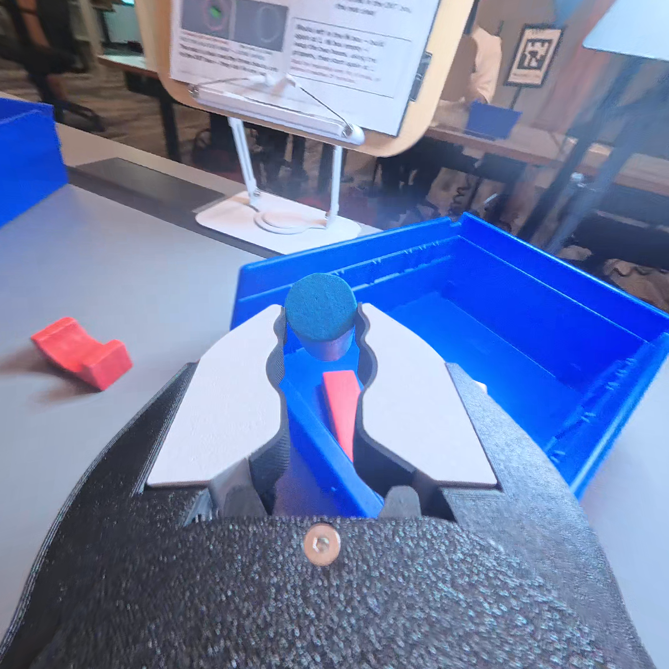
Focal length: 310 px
<question>quick q: the spot at pixel (x=343, y=411) under 30 centimetres from the cam? Return a boolean.</question>
<answer>true</answer>
<question>Depth check: is the cylinder at (x=320, y=310) in front of the spot at pixel (x=99, y=253) from the camera's point of view? Return a boolean.</question>
<answer>true</answer>
<question>please estimate depth for the spot at pixel (x=289, y=409)
I need it in centimetres.</question>
<answer>20.0 centimetres</answer>
<question>Which has the larger distance to the camera, the bin at (x=551, y=318) or the spot at pixel (x=25, y=668)?</question>
<answer>the bin at (x=551, y=318)</answer>
